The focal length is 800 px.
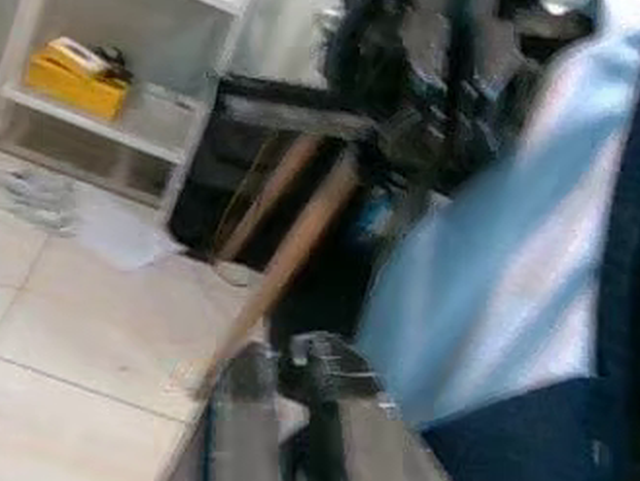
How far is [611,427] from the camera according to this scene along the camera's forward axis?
0.207 m

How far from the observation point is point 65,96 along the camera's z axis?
191.2cm

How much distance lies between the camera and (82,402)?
1370 mm

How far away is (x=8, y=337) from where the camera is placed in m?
1.409

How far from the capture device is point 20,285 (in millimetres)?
1562

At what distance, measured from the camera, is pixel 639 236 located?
0.229m

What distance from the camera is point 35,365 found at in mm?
1385

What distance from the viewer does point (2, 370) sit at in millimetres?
1333

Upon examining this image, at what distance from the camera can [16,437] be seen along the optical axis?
1.222 m
